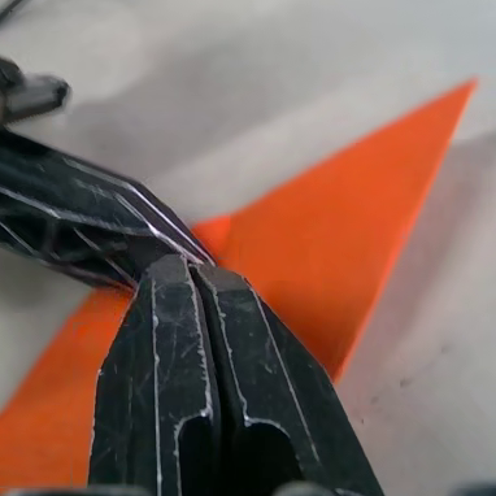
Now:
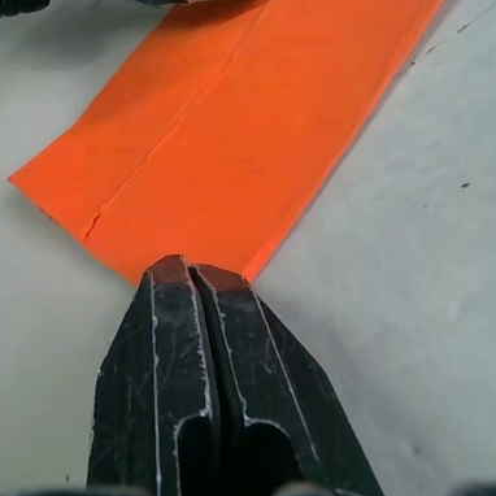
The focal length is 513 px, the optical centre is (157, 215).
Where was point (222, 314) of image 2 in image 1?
on the gripper
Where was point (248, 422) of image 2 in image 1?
on the gripper
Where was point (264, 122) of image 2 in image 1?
hidden
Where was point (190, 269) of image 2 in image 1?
on the gripper
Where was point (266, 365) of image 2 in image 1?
on the gripper
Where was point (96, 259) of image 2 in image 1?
out of view
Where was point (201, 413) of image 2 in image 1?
on the gripper
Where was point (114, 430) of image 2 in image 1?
on the gripper
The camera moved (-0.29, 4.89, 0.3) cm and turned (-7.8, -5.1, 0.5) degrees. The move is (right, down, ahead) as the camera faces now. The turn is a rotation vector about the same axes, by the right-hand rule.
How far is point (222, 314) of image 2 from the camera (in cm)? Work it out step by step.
In image 1: it moves with the camera, so can't triangulate
Depth by eye ≈ 7.6 cm
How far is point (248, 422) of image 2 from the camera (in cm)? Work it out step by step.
In image 1: it moves with the camera, so can't triangulate
Depth by eye ≈ 5.7 cm
